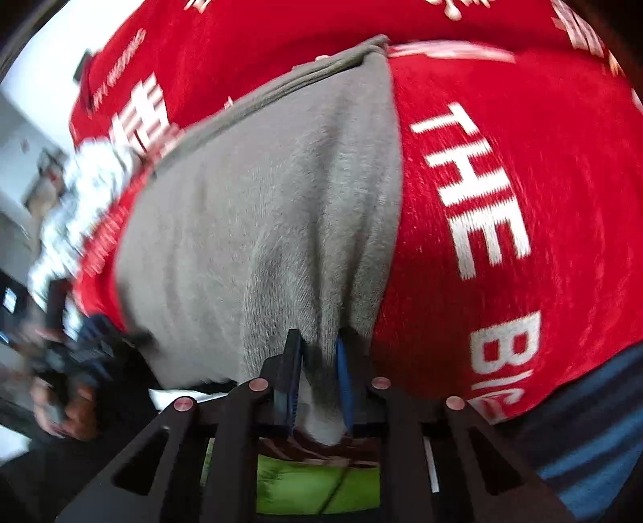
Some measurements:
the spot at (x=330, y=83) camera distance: 19.3 centimetres
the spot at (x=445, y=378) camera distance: 10.1 centimetres
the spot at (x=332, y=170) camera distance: 13.7 centimetres
